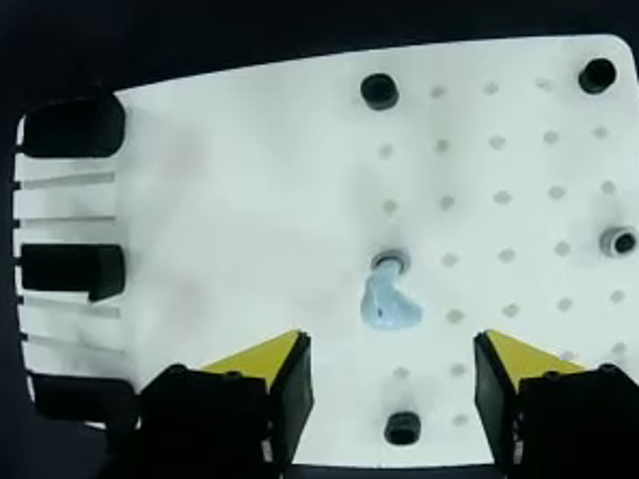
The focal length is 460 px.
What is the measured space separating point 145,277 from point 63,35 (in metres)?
0.147

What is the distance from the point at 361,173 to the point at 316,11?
2.82 inches

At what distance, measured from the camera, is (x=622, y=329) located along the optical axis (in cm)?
13.6

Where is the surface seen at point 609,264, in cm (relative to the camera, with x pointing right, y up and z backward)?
(10.0, -1.2, -13.7)

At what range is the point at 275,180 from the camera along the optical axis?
0.168 metres

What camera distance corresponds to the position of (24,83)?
0.218 m

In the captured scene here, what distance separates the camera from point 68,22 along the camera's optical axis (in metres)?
0.210

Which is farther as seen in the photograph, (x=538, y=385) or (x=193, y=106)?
(x=193, y=106)

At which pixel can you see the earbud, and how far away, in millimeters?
(389, 298), 130 millimeters

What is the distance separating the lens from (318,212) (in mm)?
164

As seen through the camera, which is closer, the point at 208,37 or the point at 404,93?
the point at 404,93

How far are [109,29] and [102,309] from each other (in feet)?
0.448

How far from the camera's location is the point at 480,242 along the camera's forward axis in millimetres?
149

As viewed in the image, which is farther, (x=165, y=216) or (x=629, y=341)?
(x=165, y=216)

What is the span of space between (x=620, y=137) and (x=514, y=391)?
0.110 m

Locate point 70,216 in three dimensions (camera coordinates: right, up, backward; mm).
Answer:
(-120, 6, -196)

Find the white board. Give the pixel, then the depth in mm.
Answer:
(504, 156), 146 mm

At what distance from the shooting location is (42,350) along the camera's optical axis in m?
0.204

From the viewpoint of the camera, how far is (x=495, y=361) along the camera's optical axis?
0.094 metres
